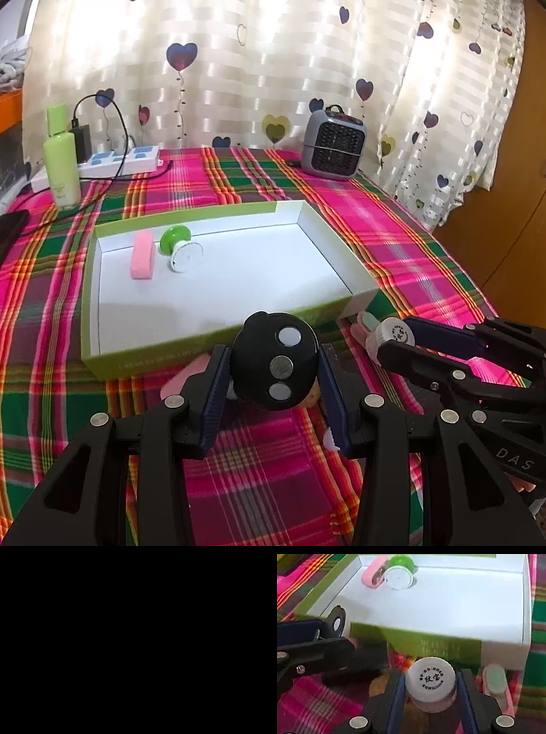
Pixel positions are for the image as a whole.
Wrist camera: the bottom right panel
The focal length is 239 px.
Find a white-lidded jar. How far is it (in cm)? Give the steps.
Location: (430, 680)
Endpoints: (430, 657), (430, 713)
Size in pixels = 713 - 657 = 56 px
Actual size: about 3.0 cm
Distance = focal length * actual size / size in pixels = 239 * 3.0 / 56 = 12.8 cm
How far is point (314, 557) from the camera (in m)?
0.418
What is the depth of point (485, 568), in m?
0.291
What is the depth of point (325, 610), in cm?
28.6
